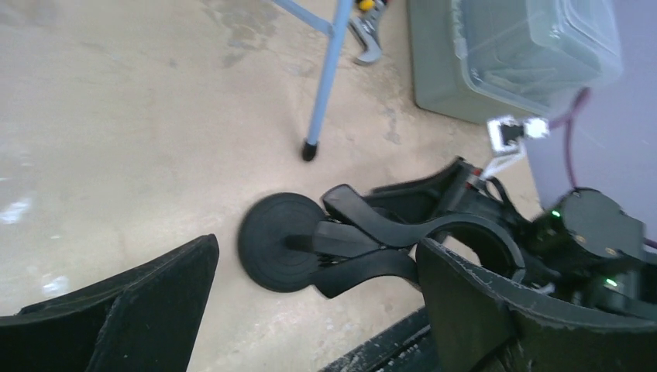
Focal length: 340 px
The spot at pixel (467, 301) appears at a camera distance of 9.3 centimetres.
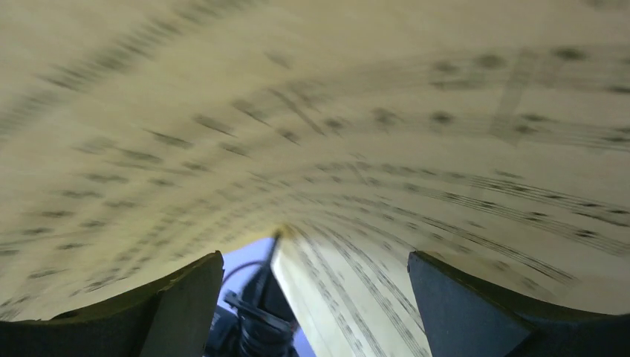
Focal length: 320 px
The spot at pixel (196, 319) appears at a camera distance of 11.3 centimetres.
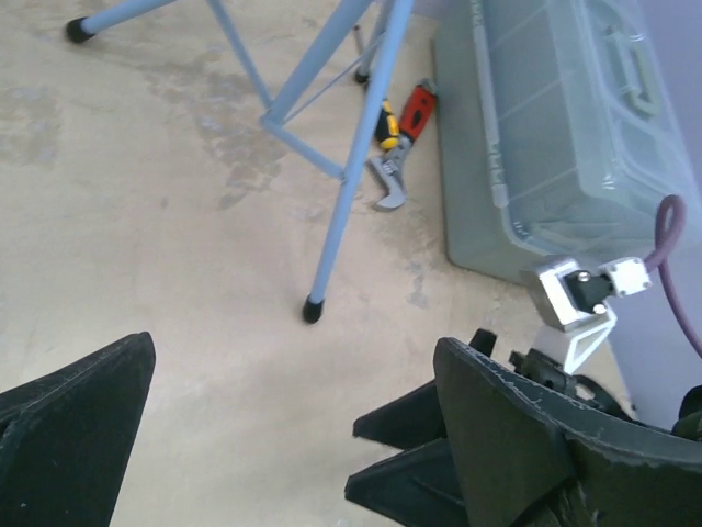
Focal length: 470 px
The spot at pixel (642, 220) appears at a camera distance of 50.3 centimetres.
